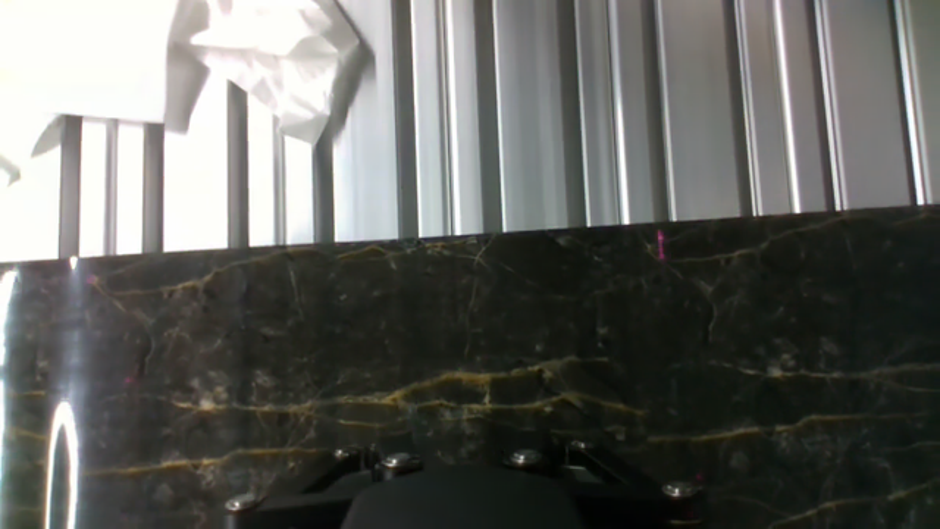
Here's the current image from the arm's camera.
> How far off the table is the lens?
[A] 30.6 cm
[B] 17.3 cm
A
